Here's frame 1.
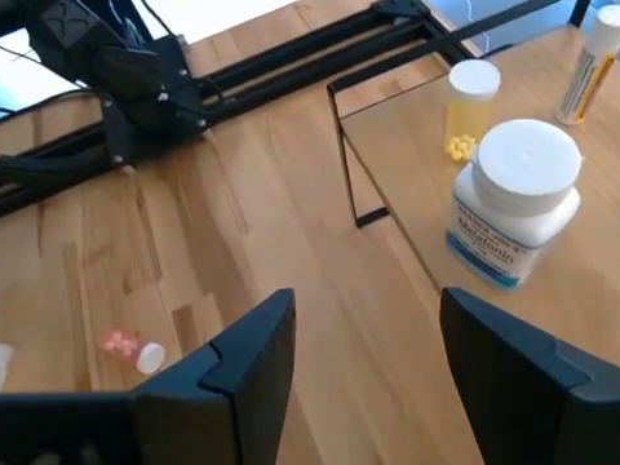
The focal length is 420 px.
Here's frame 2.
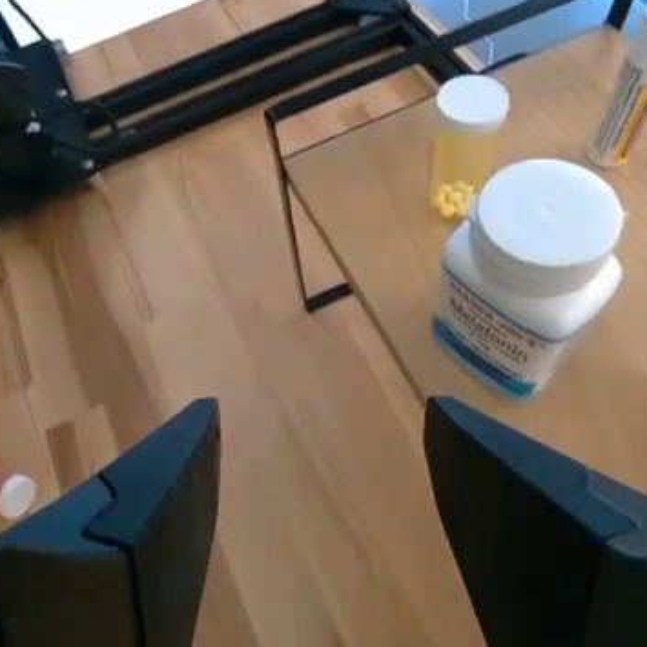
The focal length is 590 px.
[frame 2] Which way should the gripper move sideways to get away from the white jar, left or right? Left
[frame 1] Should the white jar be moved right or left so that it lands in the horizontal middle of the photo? Left
